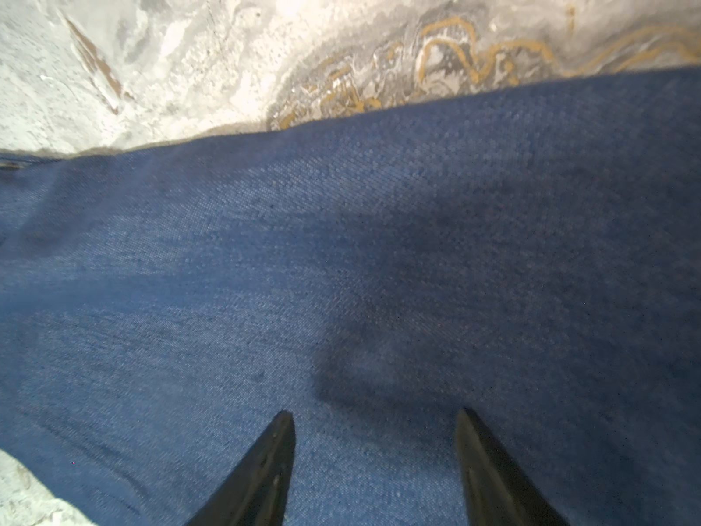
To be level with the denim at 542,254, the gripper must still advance 1.6 centimetres.
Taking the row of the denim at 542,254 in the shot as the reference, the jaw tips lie below it.
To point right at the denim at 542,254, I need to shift 4.8 centimetres to the right and 5.0 centimetres up.
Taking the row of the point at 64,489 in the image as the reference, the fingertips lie above it.
